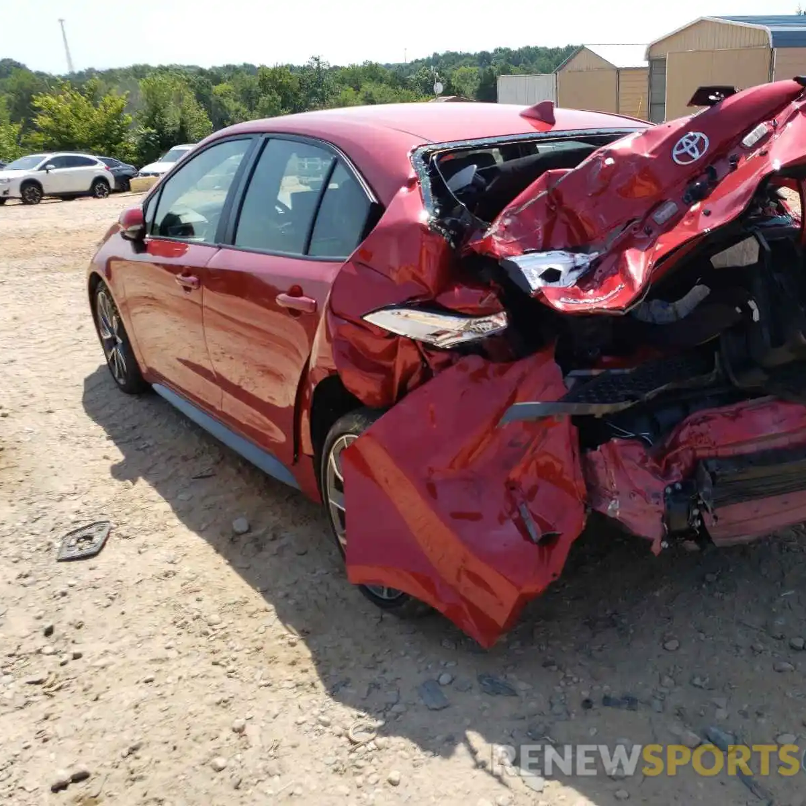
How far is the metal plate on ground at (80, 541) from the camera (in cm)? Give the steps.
Opposite edges: (56, 553), (110, 533)
Real span: about 26.3 cm
Span in pixels = sqrt((110 - 56)^2 + (553 - 533)^2) = 58 px
Focal length: about 840 px
Depth = focal length * real span / span in pixels = 840 * 26.3 / 58 = 380.9 cm
